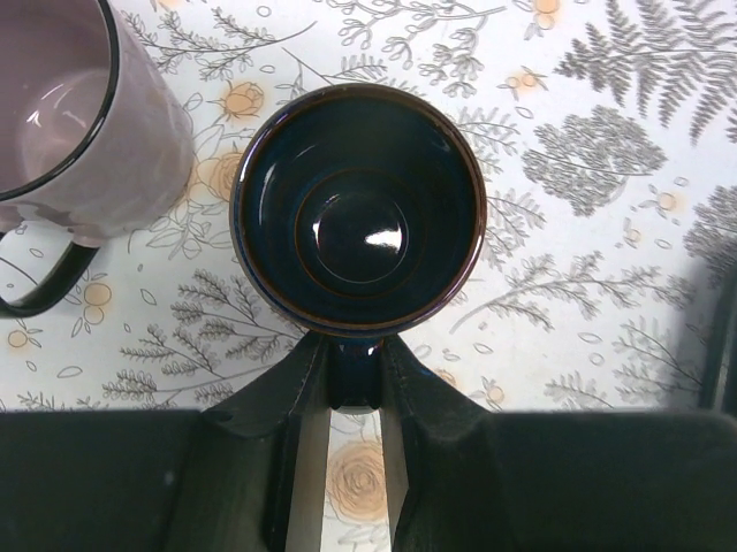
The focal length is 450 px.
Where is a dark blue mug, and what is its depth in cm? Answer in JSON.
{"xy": [359, 198], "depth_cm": 14.6}
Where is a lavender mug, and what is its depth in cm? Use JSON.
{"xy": [96, 138], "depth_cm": 13.5}
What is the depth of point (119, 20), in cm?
14.1
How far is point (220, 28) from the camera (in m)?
0.226
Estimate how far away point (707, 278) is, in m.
0.232
